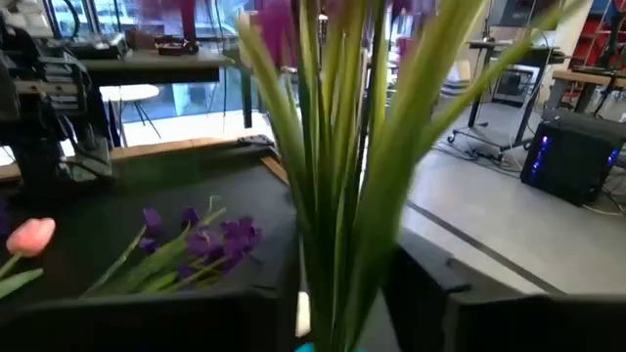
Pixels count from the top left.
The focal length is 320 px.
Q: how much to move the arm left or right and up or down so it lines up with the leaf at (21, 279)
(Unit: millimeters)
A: Left: 318 millimetres; down: 158 millimetres
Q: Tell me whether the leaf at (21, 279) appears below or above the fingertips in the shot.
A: Below
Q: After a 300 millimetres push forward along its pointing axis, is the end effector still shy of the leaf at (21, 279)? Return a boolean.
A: False
